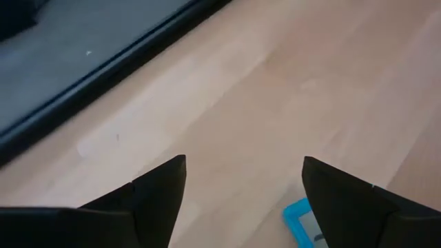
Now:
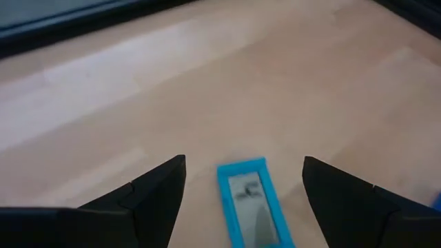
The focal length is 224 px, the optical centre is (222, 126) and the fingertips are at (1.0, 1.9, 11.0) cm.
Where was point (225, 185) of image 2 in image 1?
[298, 229]
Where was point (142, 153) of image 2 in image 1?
[199, 210]
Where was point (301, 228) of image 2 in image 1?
out of view
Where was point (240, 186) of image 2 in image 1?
[315, 226]
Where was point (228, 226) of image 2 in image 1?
out of view
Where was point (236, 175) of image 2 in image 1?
[305, 213]
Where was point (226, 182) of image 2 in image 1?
[298, 224]
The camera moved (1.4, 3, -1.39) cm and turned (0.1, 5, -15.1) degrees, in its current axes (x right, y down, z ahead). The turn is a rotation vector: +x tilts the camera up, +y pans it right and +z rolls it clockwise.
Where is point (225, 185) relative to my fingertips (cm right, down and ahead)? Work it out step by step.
Same point in image 1: (298, 229)
Lens distortion: small
Without the rotation = (298, 229) rotated by (-0.1, -5, 15.1) degrees = (248, 241)
Parallax in y = 241 - 185 = 56 px
Pixels from centre = 241 - 126 = 115 px
Depth = (focal length · move down - pixels from centre · move ahead) / parallax = (224 · 3 - 115 · (-1.39)) / 56 = (672 - (-159.85)) / 56 = 831.85 / 56 = 14.9 cm
Right of the camera = (x - centre x) · depth / focal length = (225 - 222) · 14.9 / 224 = 0.2 cm
Down from the camera = (y - centre y) · depth / focal length = (185 - 126) · 14.9 / 224 = 3.9 cm
From the fingertips = (right, down, depth) - fingertips = (0.2, 3.9, 14.9) - (1.0, 1.9, 11.0) = (-0.8, 2.0, 3.9) cm
If I closed now, would that point be between the fingertips? no
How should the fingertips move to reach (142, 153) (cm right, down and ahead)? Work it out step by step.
Same point in image 1: (199, 210)
Lens distortion: small
Without the rotation = (199, 210) rotated by (-0.1, -5, 15.1) degrees = (158, 200)
Parallax in y = 200 - 153 = 47 px
Pixels from centre = 200 - 126 = 74 px
Depth = (focal length · move down - pixels from centre · move ahead) / parallax = (224 · 3 - 74 · (-1.39)) / 47 = (672 - (-102.86)) / 47 = 774.86 / 47 = 16.5 cm
Right of the camera = (x - centre x) · depth / focal length = (142 - 222) · 16.5 / 224 = -5.9 cm
Down from the camera = (y - centre y) · depth / focal length = (153 - 126) · 16.5 / 224 = 2.0 cm
From the fingertips = (right, down, depth) - fingertips = (-5.9, 2.0, 16.5) - (1.0, 1.9, 11.0) = (-6.9, 0.1, 5.5) cm
If I closed now, would that point be between the fingertips? no
